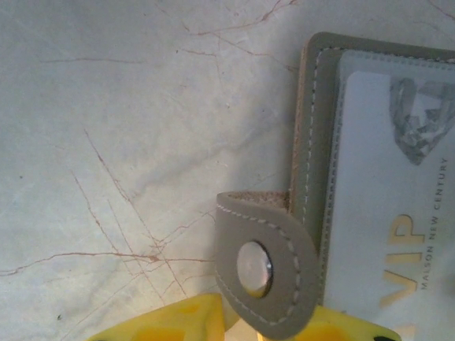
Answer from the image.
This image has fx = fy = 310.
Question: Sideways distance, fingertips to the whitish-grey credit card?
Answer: Something like 46 mm right.

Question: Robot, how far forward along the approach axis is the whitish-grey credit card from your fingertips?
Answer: The whitish-grey credit card: 7 mm.

